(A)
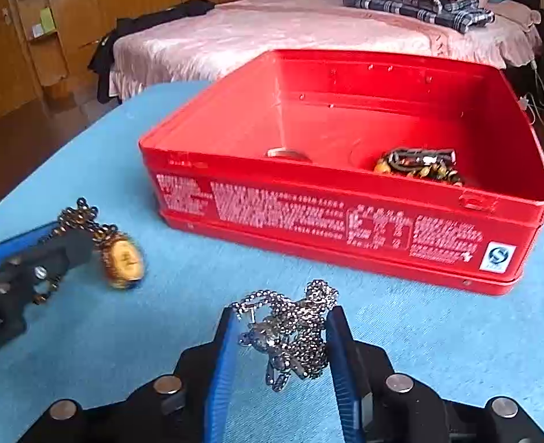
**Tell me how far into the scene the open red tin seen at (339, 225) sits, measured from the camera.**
About 18.7 centimetres.

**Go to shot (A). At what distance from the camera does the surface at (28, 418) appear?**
About 14.5 centimetres.

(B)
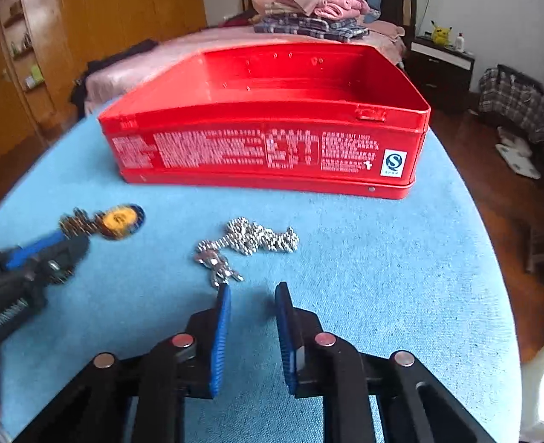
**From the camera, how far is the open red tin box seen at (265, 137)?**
About 15.7 centimetres.

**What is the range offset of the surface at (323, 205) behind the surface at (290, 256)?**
About 2.6 centimetres.

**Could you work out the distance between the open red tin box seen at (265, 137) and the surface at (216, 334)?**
About 11.9 centimetres.

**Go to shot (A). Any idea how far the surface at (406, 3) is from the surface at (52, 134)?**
About 225.1 centimetres.

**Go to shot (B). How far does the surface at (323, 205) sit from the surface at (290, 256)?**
About 4.7 centimetres.

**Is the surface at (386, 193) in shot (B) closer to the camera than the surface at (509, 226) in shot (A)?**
Nope.

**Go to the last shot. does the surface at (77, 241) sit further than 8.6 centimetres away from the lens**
Yep.

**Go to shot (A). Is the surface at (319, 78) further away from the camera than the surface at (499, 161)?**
Yep.

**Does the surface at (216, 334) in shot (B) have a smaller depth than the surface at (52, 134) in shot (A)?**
Yep.

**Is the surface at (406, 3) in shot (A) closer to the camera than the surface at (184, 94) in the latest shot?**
Nope.

